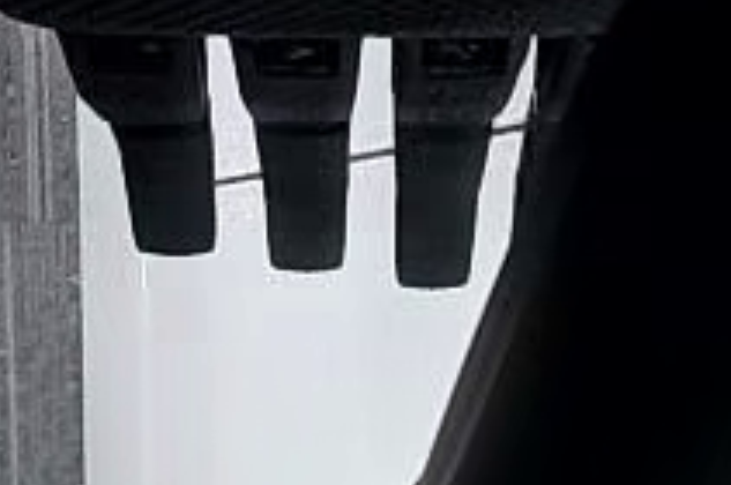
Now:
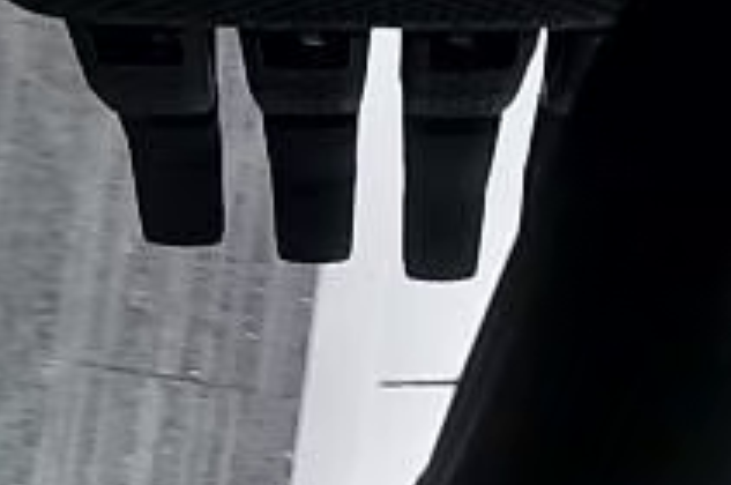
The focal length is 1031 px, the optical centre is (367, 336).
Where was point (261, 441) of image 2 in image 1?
[42, 269]
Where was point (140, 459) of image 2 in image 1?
out of view
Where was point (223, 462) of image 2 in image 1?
[6, 295]
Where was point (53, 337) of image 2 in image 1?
out of view
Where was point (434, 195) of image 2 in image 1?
on the gripper
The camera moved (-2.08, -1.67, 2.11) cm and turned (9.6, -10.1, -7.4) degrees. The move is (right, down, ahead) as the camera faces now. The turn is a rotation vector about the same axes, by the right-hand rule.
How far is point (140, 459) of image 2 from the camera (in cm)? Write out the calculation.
Match in image 1: out of view, so can't triangulate
Depth by eye ≈ 64.4 cm
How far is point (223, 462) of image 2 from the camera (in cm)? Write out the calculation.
Match in image 1: (6, 295)
Lens distortion: small
Corrected for the turn = (6, 295) rotated by (-9.6, 10.1, 7.4) degrees = (196, 433)
Parallax in y = 433 - 462 = -29 px
Pixels from centre = 433 - 336 = 97 px
Depth = (focal length * move down - pixels from centre * move ahead) / parallax = (1031 * (-1.67) - 97 * 2.11) / (-29) = (-1721.77 - 204.67) / (-29) = -1926.44 / (-29) = 66.4 cm
